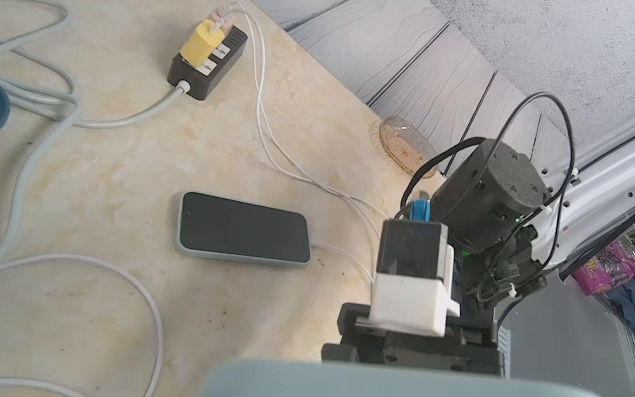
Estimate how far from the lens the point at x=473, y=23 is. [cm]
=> about 69.8 cm
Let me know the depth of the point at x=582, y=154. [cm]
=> about 30.5 cm
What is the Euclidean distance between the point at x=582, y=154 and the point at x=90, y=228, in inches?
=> about 18.0 in
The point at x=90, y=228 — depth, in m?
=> about 0.375 m
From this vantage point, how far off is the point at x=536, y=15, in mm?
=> about 641 mm
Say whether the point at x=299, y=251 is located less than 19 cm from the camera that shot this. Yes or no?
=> no
